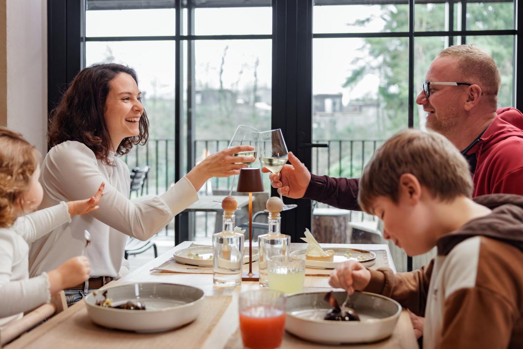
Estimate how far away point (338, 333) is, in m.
0.990
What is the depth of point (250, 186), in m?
1.481
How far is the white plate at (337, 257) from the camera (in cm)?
176.7
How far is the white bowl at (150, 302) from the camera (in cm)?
106.0
